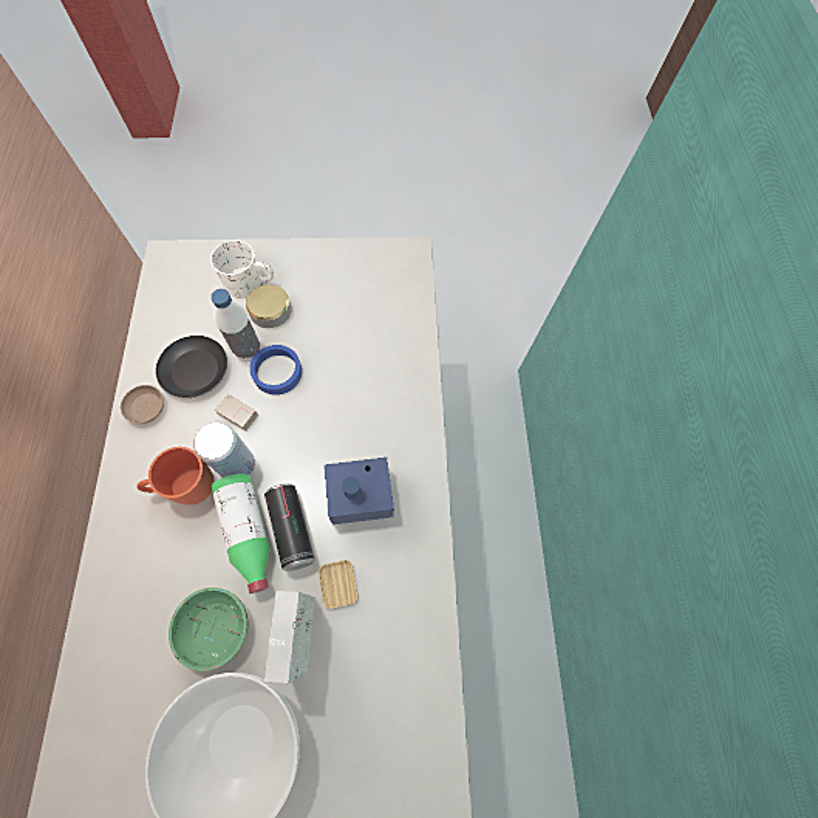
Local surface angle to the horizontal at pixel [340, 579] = 0 degrees
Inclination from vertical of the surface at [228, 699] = 51 degrees
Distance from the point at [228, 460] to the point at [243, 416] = 5in
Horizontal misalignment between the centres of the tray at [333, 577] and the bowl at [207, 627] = 8in
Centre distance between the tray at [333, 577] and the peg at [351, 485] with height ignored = 5in
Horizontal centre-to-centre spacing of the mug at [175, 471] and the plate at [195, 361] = 9in
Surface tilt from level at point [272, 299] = 0 degrees
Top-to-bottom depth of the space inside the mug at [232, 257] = 3in
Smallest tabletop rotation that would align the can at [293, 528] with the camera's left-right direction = 71 degrees
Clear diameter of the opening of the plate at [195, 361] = 5in
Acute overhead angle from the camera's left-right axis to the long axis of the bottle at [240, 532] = 69 degrees
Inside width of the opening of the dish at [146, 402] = 3in
